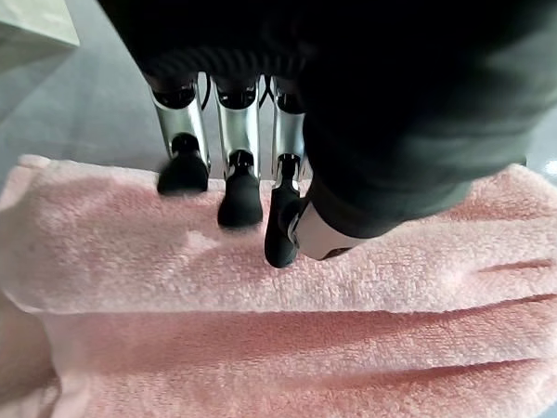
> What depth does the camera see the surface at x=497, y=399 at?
15.9 cm.
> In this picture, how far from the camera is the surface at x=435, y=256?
13.0 cm.
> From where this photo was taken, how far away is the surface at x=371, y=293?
13.3 cm.
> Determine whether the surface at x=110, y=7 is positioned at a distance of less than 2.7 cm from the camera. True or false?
False.
